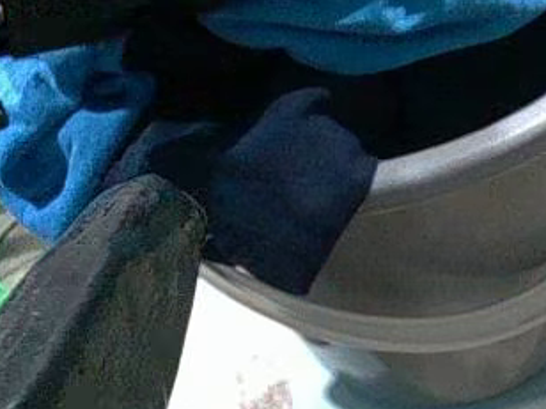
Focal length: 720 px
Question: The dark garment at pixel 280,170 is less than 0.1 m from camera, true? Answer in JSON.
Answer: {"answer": false}

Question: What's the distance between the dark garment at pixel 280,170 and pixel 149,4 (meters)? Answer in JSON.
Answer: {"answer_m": 0.071}

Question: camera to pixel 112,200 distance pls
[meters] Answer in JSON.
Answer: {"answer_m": 0.093}

